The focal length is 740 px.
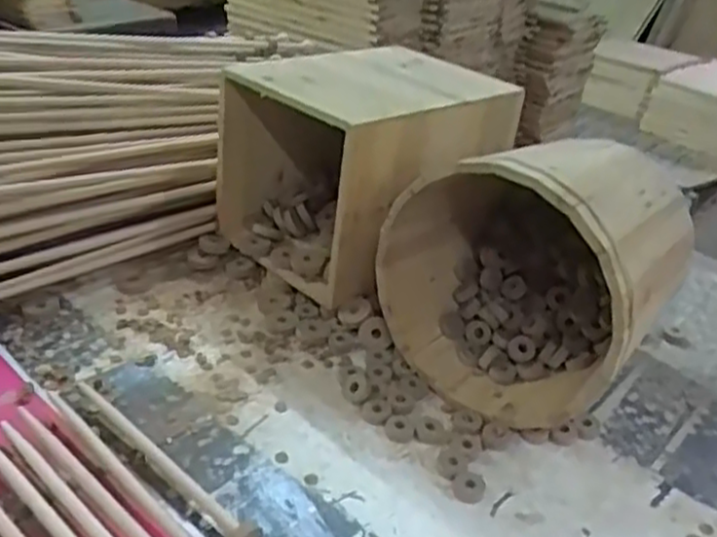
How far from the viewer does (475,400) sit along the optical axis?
0.66m

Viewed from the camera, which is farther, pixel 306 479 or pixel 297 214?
pixel 297 214

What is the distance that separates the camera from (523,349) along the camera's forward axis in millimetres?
697

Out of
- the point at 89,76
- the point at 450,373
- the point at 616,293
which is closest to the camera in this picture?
the point at 616,293

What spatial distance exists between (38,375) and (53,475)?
13.0 centimetres

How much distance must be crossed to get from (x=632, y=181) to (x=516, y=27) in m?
1.11

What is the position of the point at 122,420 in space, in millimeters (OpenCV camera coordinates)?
(-196, 126, 613)

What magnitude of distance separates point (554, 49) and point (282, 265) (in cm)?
111.8

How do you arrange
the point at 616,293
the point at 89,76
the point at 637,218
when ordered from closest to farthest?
the point at 616,293, the point at 637,218, the point at 89,76

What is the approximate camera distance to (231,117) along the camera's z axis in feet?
2.48

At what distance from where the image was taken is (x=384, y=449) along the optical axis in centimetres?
61.3

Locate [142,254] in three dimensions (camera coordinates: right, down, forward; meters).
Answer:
(-0.235, -0.015, 0.805)

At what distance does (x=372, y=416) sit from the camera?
63.9 cm

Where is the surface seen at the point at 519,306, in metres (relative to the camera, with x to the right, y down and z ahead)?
(0.157, 0.037, 0.718)

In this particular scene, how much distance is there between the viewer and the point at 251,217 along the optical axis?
0.85 m

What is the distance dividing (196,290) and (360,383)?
228 millimetres

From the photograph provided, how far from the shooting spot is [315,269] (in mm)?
772

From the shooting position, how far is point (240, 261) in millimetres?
823

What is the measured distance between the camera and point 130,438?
0.59 m

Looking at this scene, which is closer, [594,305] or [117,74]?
[594,305]

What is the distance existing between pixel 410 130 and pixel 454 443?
28.4 centimetres

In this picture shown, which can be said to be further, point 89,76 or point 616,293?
point 89,76

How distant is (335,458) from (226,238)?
0.32 meters
